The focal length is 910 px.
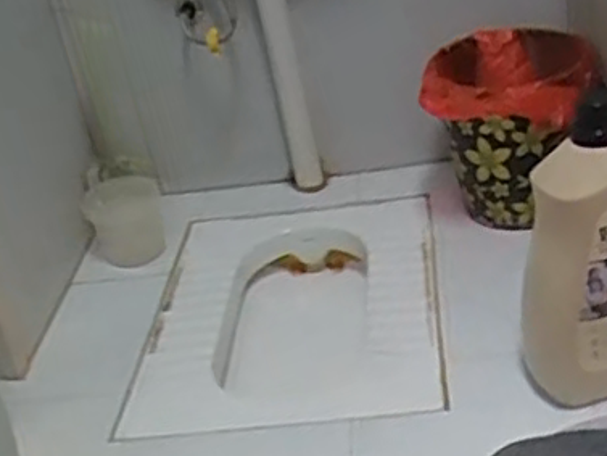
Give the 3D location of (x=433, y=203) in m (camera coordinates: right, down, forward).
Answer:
(0.223, -0.041, 1.547)

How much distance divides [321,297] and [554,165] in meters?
0.659

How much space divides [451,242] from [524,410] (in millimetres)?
330

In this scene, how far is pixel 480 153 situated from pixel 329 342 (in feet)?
1.270

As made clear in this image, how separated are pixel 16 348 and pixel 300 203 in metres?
0.530

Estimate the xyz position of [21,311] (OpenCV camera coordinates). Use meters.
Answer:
(-0.439, 0.131, 1.455)

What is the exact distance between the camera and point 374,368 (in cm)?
122.9

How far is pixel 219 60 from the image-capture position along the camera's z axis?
1450mm

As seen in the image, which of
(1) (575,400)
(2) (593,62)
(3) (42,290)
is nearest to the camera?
(1) (575,400)

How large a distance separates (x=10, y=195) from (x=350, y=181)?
59.9cm

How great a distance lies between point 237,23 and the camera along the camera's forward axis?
4.575 feet

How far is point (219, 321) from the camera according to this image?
4.666 feet

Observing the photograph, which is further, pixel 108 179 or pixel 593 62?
pixel 108 179

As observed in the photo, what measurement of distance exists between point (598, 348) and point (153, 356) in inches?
25.29

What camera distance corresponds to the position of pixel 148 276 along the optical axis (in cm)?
154.6

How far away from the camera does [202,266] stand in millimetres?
1507

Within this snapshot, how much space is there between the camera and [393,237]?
4.881ft

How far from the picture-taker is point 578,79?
1.281 meters

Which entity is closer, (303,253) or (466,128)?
(466,128)

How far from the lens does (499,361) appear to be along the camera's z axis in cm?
117.6

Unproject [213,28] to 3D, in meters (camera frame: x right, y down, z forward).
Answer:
(-0.135, -0.299, 1.375)

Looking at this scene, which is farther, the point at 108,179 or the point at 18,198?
the point at 108,179

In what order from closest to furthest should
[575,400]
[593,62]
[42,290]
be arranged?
[575,400] → [593,62] → [42,290]
